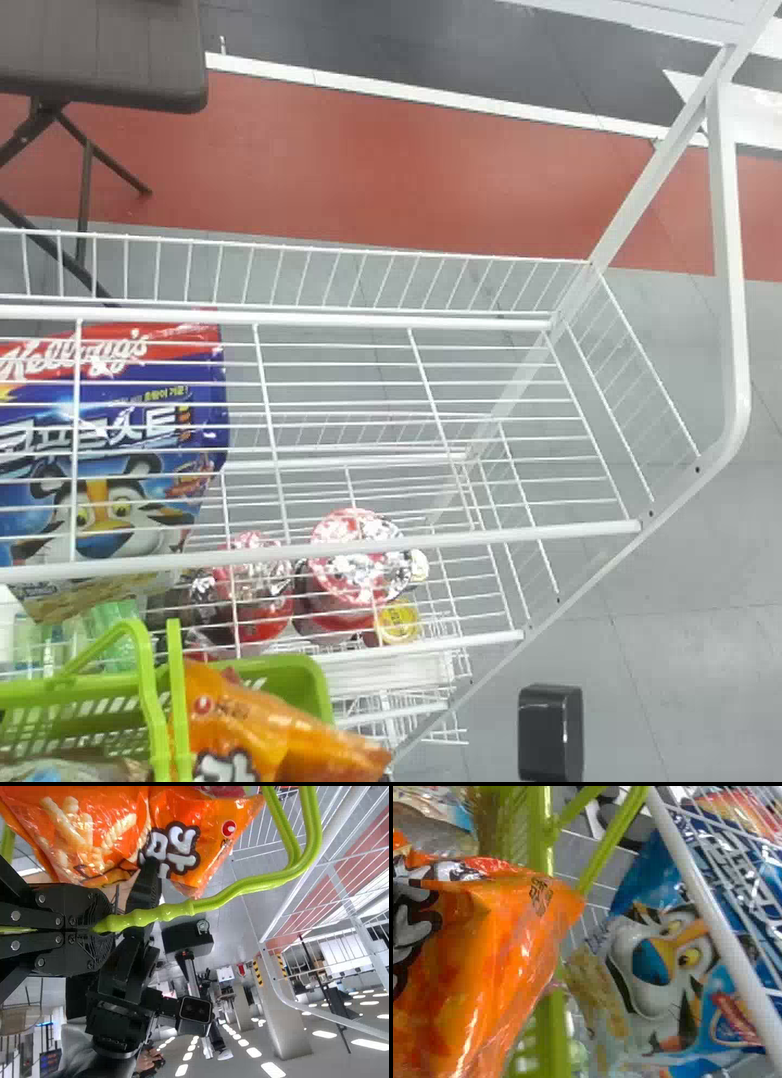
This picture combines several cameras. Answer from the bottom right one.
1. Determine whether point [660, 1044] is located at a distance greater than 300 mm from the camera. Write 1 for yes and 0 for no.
1
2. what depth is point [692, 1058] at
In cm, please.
43.7 cm
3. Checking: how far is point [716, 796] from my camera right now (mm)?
492 mm
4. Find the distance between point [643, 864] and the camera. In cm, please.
50.4 cm
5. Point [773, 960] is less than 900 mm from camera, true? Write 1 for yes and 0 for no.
1
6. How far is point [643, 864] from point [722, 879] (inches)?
3.9 in
